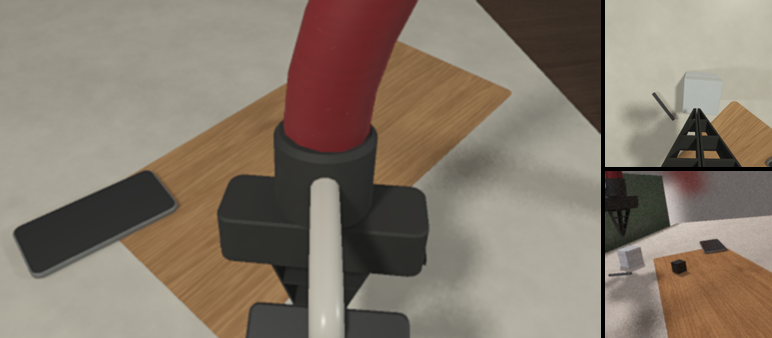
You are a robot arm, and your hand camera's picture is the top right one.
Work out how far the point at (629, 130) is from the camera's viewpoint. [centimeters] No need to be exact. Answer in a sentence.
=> Measured from the camera, the point at (629, 130) is 27 centimeters away.
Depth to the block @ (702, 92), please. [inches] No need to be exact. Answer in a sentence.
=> From the lens, the block @ (702, 92) is about 7 inches away.
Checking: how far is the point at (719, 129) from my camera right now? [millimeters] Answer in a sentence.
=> The z-distance from the camera to the point at (719, 129) is 263 millimeters.
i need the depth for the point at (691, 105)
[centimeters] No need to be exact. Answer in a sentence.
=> Looking through the camera, the point at (691, 105) is about 19 centimeters away.
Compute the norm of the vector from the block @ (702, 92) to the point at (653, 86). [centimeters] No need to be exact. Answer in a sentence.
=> The Euclidean distance from the block @ (702, 92) to the point at (653, 86) measures 11 centimeters.
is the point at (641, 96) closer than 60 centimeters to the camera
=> yes
